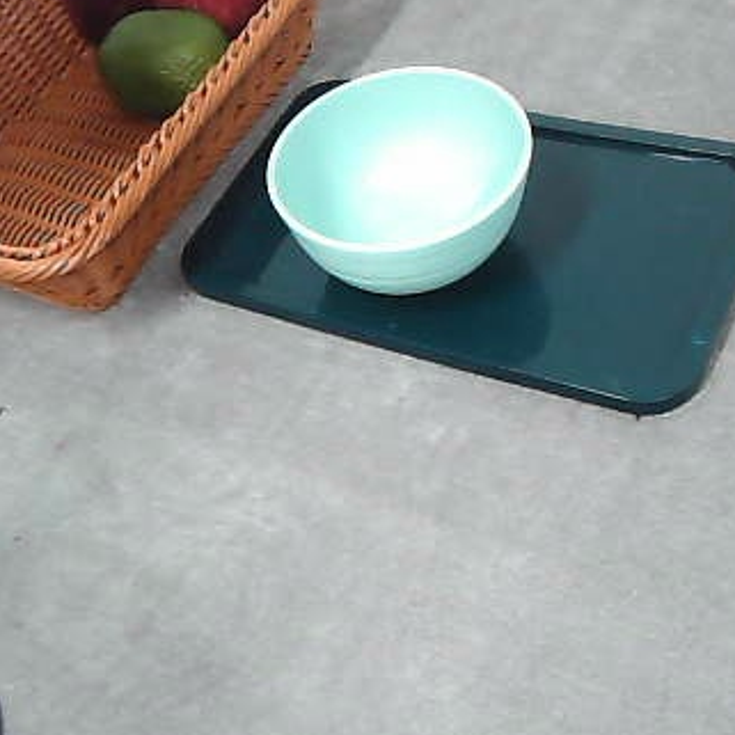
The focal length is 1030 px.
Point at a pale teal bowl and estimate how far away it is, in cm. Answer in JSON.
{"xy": [394, 177], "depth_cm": 51.0}
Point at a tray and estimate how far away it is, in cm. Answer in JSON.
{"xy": [603, 303], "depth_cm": 46.8}
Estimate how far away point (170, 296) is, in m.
0.526
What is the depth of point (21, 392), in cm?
50.7
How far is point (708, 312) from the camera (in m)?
0.452
